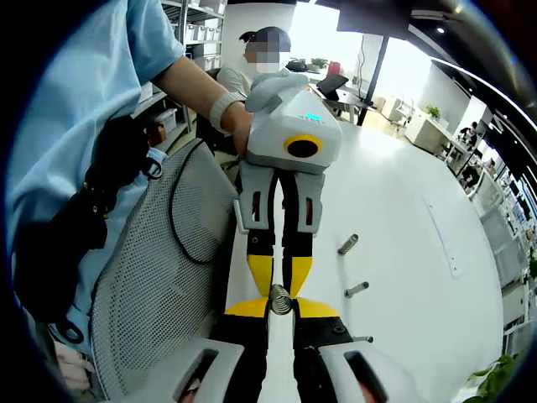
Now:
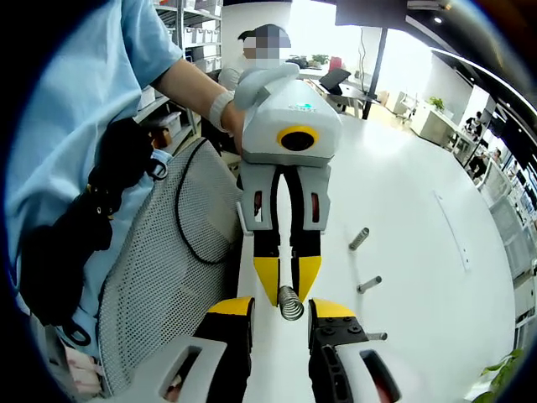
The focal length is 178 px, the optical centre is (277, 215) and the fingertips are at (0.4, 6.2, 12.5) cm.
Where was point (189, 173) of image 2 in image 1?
[184, 173]
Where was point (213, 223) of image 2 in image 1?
[205, 224]
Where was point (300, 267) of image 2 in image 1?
[293, 266]
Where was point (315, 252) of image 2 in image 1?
[307, 253]
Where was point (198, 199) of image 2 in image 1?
[191, 199]
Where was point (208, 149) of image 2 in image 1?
[204, 150]
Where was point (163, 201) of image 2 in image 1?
[157, 200]
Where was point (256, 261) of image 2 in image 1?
[251, 259]
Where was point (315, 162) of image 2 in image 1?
[313, 169]
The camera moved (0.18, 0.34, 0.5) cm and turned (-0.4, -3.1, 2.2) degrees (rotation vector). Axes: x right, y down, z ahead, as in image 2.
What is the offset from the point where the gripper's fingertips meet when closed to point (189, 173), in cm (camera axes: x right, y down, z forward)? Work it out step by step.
In image 1: (184, 173)
Lens distortion: too large to triangulate
Estimated depth ~ 24.0 cm
Right of the camera ~ -13.2 cm
Down from the camera ~ -6.3 cm
From the fingertips = (right, down, depth) - fingertips = (-13.2, -6.3, 24.0) - (0.4, 6.2, 12.5) = (-13.6, -12.5, 11.5) cm
Between the fingers? no
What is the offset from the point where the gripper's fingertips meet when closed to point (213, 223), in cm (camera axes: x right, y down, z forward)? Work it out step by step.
In image 1: (205, 224)
Lens distortion: small
Without the rotation = (205, 224) rotated by (0.4, 3.1, -2.2) degrees = (216, 225)
Parallax in x = 216 - 213 = 3 px, too small to triangulate
Estimated depth ~ 27.9 cm
Right of the camera ~ -10.4 cm
Down from the camera ~ 1.4 cm
From the fingertips = (right, down, depth) - fingertips = (-10.4, 1.4, 27.9) - (0.4, 6.2, 12.5) = (-10.8, -4.8, 15.4) cm
Between the fingers? no
